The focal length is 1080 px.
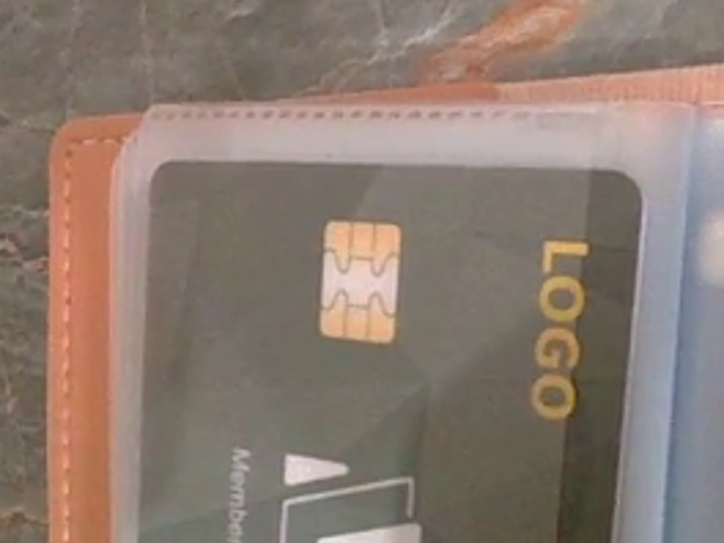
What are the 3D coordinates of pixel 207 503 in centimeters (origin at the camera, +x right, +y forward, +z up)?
(-1.6, 11.1, -2.4)

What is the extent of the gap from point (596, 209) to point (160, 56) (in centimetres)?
6.6

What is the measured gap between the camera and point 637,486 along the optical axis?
0.284 ft

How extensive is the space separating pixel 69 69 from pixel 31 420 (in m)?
0.05

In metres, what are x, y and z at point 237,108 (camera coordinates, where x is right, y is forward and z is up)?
(-0.013, 0.113, 0.016)

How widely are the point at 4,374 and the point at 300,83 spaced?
0.06 metres

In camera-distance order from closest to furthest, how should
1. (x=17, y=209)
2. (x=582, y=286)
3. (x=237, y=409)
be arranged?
(x=582, y=286)
(x=237, y=409)
(x=17, y=209)

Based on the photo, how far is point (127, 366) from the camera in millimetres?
120

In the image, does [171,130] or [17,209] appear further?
[17,209]

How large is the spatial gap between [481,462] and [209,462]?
0.105 feet

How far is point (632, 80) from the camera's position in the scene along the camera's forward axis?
0.10 meters

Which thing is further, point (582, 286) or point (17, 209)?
point (17, 209)

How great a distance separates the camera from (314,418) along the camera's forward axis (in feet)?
0.34

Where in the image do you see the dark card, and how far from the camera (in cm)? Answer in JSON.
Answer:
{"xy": [371, 492], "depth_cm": 10.0}

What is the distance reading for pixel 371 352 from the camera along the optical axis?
10.0 cm

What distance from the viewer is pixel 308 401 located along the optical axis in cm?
10.4

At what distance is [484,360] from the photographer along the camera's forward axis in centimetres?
9.4

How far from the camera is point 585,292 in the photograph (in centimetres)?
8.9
